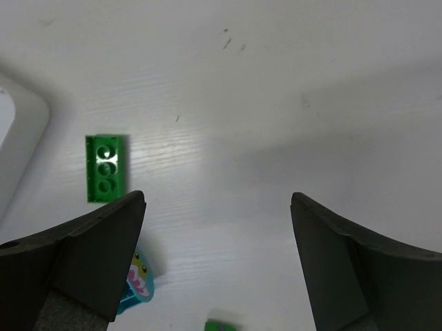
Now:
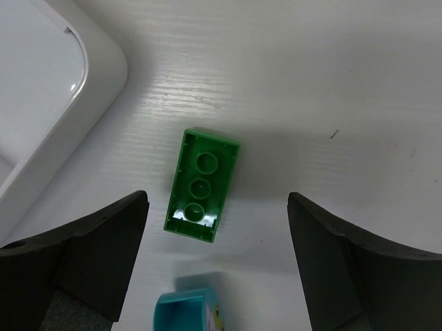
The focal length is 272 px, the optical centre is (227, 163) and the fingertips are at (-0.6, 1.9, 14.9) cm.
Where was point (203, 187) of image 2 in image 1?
[106, 168]
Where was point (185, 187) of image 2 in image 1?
[96, 172]
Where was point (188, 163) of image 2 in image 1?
[94, 157]
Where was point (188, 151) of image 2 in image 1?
[92, 148]
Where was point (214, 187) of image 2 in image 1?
[113, 167]
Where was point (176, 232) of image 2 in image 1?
[95, 202]
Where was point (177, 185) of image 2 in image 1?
[90, 171]
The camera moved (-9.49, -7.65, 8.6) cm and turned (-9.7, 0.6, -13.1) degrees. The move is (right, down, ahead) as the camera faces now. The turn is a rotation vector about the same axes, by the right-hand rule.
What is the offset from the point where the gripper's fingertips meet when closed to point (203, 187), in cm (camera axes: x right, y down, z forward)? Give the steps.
Match in image 1: (106, 168)
Lens distortion: small
With the camera's turn undone = (106, 168) rotated by (9.7, -0.6, 13.1) degrees = (108, 93)
Parallax in x = 108 - 203 = -95 px
Pixels from centre = 108 - 227 = -119 px
Depth = (focal length × move right - pixels from centre × move ahead) / parallax = (272 × (-9.49) - (-119) × 8.6) / (-95) = (-2581.28 - (-1023.4)) / (-95) = -1557.88 / (-95) = 16.4 cm
Right of the camera = (x - centre x) × depth / focal length = (203 - 227) × 16.4 / 272 = -1.4 cm
Down from the camera = (y - centre y) × depth / focal length = (187 - 163) × 16.4 / 272 = 1.4 cm
From the fingertips = (right, down, depth) - fingertips = (-1.4, 1.4, 16.4) - (-0.6, 1.9, 14.9) = (-0.8, -0.5, 1.5) cm
If I closed now, would that point be between the fingertips? maybe
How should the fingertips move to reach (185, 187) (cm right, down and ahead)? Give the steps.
Match in image 1: (96, 172)
Lens distortion: small
With the camera's turn undone = (96, 172) rotated by (9.7, -0.6, 13.1) degrees = (97, 95)
Parallax in y = 95 - 187 = -92 px
Pixels from centre = 95 - 163 = -68 px
Depth = (focal length × move down - pixels from centre × move ahead) / parallax = (272 × (-7.65) - (-68) × 8.6) / (-92) = (-2080.8 - (-584.8)) / (-92) = -1496 / (-92) = 16.3 cm
Right of the camera = (x - centre x) × depth / focal length = (185 - 227) × 16.3 / 272 = -2.5 cm
Down from the camera = (y - centre y) × depth / focal length = (187 - 163) × 16.3 / 272 = 1.4 cm
From the fingertips = (right, down, depth) - fingertips = (-2.5, 1.4, 16.3) - (-0.6, 1.9, 14.9) = (-1.9, -0.5, 1.4) cm
If I closed now, would that point be between the fingertips? maybe
